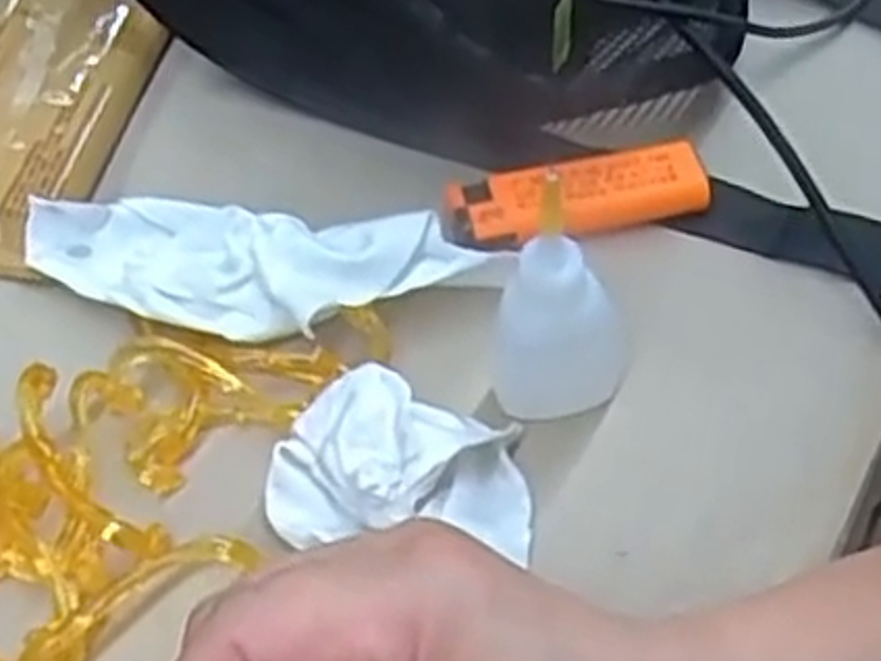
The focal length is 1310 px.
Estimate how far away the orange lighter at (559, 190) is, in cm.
40.3
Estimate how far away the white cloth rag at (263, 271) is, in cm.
37.4
